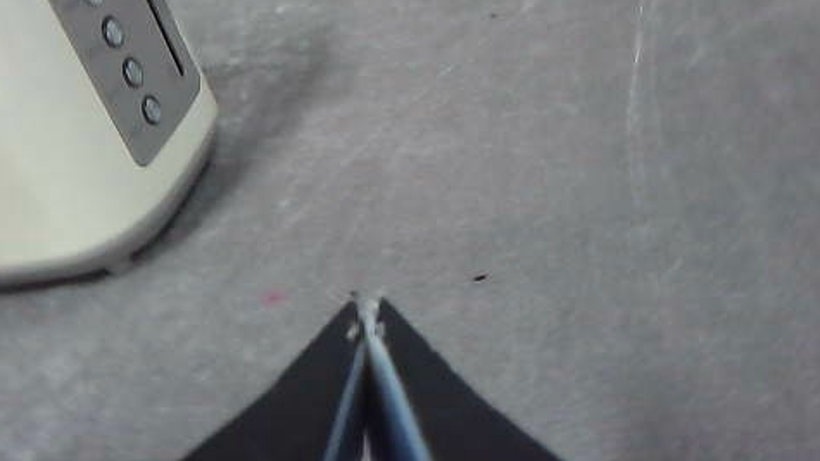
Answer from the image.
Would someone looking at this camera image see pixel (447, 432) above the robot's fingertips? no
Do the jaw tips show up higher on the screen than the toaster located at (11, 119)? no
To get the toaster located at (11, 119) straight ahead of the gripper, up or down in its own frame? down
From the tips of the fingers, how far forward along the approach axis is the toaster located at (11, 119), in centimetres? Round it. 20 centimetres
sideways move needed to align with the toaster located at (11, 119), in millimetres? 148 millimetres to the left
